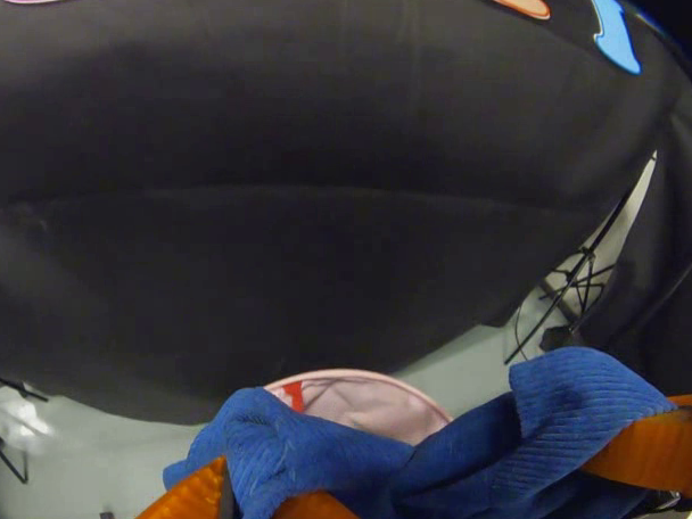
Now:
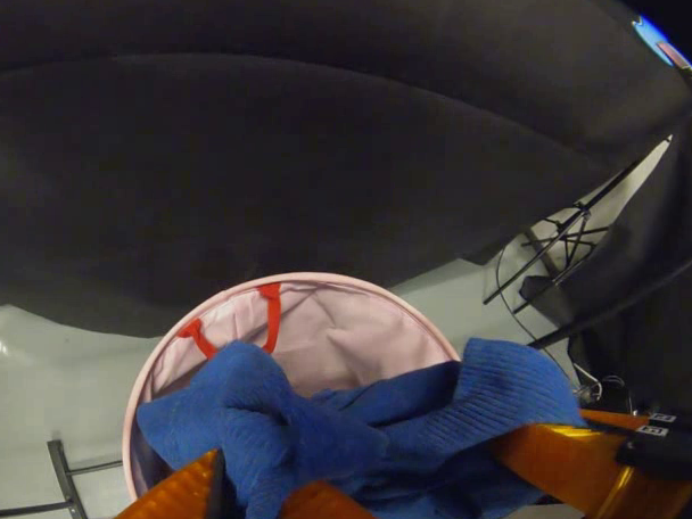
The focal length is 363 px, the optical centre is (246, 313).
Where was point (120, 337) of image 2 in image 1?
[163, 425]
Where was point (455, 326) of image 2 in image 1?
[478, 389]
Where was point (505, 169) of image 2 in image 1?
[494, 243]
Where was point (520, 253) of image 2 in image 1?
[537, 307]
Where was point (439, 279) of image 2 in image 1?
[452, 352]
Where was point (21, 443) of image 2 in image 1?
[73, 513]
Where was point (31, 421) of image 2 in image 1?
[82, 495]
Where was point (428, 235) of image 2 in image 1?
[434, 314]
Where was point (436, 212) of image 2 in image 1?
[438, 293]
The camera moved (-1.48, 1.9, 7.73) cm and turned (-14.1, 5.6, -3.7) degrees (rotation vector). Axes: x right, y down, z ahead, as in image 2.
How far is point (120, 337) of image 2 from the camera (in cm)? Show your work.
In image 1: (163, 425)
Lens distortion: too large to triangulate
Depth by eye ≈ 70.6 cm
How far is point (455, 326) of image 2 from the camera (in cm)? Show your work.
In image 1: (478, 389)
Lens distortion: too large to triangulate
Depth by eye ≈ 84.5 cm
